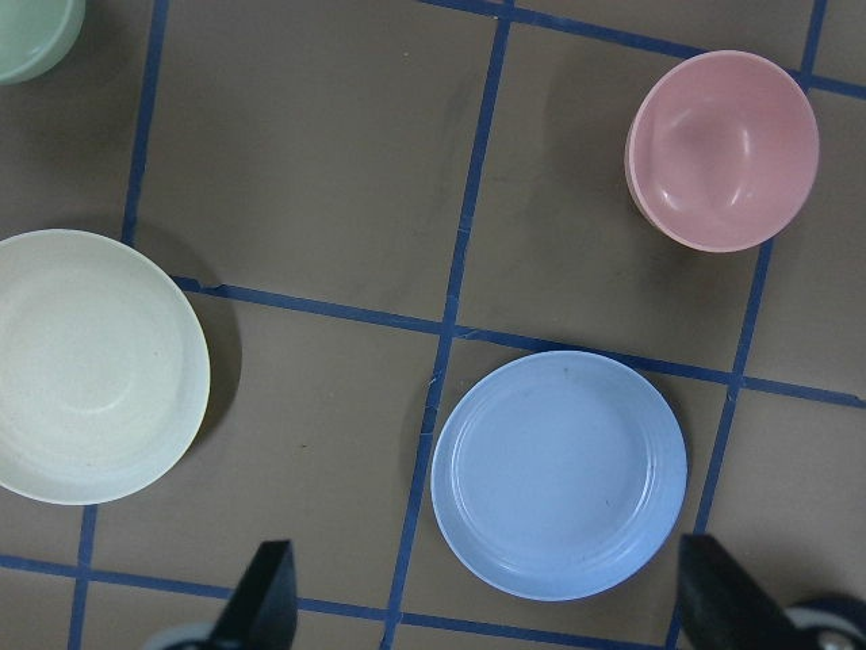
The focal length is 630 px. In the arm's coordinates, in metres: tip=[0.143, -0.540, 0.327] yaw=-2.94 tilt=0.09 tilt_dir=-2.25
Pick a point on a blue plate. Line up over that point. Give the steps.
Blue plate: pixel (558, 474)
Where the gripper would land: (423, 375)
Gap right in the image ~ 0.107 m
Gap up in the image ~ -0.084 m
Image right, in the arm's axes = (cos(yaw), sin(yaw)) = (cos(-2.94), sin(-2.94)) = (-0.980, -0.200)
Image up, in the arm's axes = (-sin(yaw), cos(yaw)) = (0.200, -0.980)
Move = gap right * image right + gap up * image up = 0.107 * (-0.980, -0.200) + (-0.084) * (0.200, -0.980) = (-0.122, 0.061) m
Goal = tip + move = (0.143, -0.540) + (-0.122, 0.061) = (0.021, -0.479) m
Distance to move = sqrt((-0.122)**2 + 0.061**2) = 0.136 m
Already lined up (within 0.02 m)? 0.136 >= 0.02, so no
